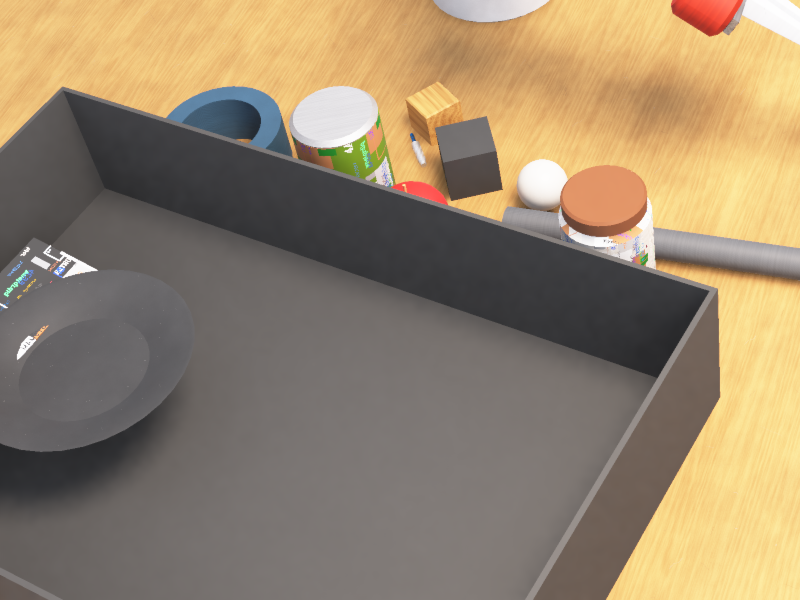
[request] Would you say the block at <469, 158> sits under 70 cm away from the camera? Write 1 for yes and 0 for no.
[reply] 0
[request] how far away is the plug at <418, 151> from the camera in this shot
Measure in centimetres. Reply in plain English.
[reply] The distance between the lens and the plug at <418, 151> is 135.6 cm.
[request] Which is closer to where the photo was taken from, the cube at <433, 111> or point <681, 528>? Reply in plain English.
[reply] For the cube at <433, 111> versus point <681, 528>, closer to the camera is point <681, 528>.
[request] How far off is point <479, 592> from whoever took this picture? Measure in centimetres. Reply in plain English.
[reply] Judging by eye, point <479, 592> is 105.4 cm from the camera.
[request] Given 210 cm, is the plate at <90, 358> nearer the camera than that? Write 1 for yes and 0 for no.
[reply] 1
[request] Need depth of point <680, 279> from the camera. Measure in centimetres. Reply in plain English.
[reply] From where the picture was taken, point <680, 279> is about 105.7 cm away.
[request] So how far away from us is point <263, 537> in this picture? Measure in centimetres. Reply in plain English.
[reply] The distance from the camera to point <263, 537> comes out to 111.4 cm.
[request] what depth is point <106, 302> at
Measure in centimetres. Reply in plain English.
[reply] The range from the camera to point <106, 302> is 120.8 cm.
